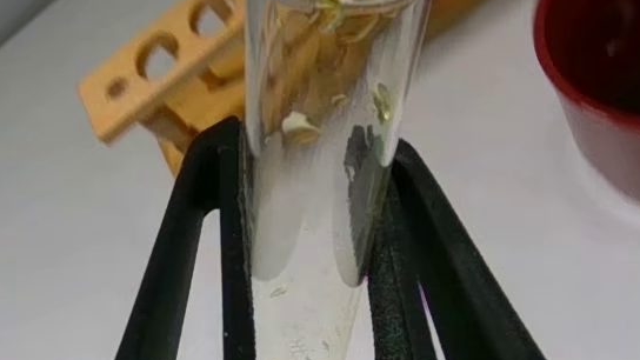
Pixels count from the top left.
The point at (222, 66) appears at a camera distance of 401 mm.
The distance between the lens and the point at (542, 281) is 310 mm.
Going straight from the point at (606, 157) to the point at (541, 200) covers 56 mm.
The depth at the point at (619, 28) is 283 mm.
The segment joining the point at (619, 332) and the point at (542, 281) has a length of 33 mm.
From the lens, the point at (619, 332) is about 293 mm away.
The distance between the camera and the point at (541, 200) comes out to 323 mm.
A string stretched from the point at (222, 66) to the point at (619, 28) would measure 197 mm.
